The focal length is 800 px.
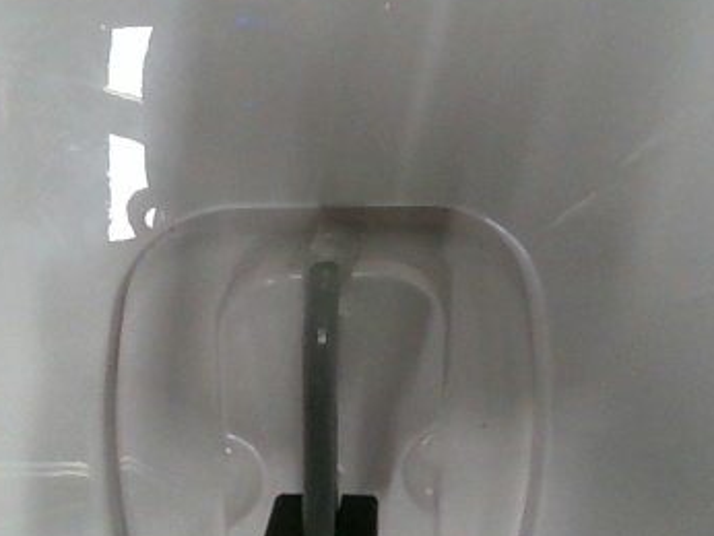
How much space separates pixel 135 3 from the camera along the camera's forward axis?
0.178 m

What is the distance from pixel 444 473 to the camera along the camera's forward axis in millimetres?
217

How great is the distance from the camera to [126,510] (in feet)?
0.691

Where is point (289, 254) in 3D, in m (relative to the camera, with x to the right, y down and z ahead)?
(-0.016, -0.003, 0.198)

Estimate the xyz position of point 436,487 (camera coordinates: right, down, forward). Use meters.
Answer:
(0.021, 0.059, 0.217)

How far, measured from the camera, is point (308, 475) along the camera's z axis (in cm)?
16.9

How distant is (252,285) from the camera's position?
0.652 feet

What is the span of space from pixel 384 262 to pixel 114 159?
0.070 meters

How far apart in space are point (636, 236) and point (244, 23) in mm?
111

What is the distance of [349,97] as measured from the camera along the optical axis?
0.624ft

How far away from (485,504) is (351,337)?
0.210ft

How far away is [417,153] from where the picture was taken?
0.649 ft

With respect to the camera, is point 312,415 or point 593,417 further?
point 593,417

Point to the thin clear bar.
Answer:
(320, 357)

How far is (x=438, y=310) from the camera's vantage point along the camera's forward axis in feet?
0.675

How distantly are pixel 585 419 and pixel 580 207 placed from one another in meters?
0.060
